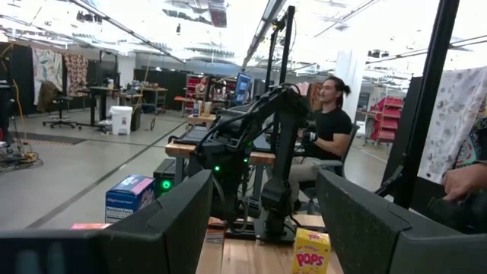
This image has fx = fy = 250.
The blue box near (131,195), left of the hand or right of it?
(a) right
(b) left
b
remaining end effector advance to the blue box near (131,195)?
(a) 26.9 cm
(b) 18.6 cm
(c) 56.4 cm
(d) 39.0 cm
b
